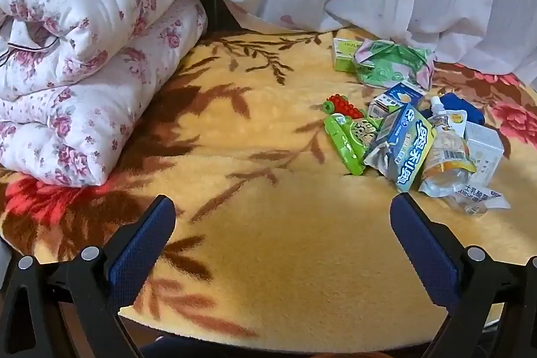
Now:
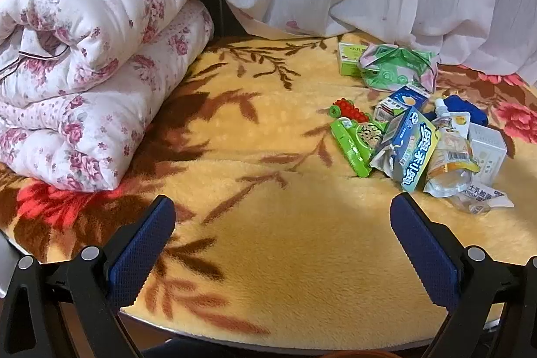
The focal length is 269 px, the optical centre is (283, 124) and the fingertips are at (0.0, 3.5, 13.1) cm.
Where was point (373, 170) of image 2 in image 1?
[367, 168]
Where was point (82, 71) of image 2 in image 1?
[70, 63]
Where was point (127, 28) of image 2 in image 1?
[116, 20]
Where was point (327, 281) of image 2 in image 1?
[318, 284]
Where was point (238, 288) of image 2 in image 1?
[227, 290]
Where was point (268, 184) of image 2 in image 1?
[258, 181]
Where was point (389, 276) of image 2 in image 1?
[382, 279]
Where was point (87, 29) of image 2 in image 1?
[75, 20]
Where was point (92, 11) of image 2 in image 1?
[81, 2]
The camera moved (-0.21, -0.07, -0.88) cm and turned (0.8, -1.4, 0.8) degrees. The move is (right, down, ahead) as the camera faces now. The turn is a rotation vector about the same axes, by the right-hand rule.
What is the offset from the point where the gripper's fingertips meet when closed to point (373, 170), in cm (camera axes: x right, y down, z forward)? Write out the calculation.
Match in image 1: (367, 168)
Lens distortion: small
With the camera's turn undone = (367, 168) rotated by (-0.8, 1.4, -0.8) degrees = (375, 171)
Disparity in x = 375 − 373 = 2 px, too small to triangulate
Depth ≈ 32.8 cm
Right of the camera ≈ 11.6 cm
Down from the camera ≈ 5.9 cm
Offset = (right, down, depth) − fingertips = (11.6, 5.9, 32.8) − (0.0, 3.5, 13.1) = (11.6, 2.4, 19.7) cm
Between the fingers? no
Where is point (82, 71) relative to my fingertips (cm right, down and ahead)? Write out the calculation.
Match in image 1: (70, 63)
Lens distortion: too large to triangulate
Depth ≈ 23.7 cm
Right of the camera ≈ -22.9 cm
Down from the camera ≈ -6.1 cm
Offset = (right, down, depth) − fingertips = (-22.9, -6.1, 23.7) − (0.0, 3.5, 13.1) = (-22.9, -9.6, 10.6) cm
Between the fingers? no
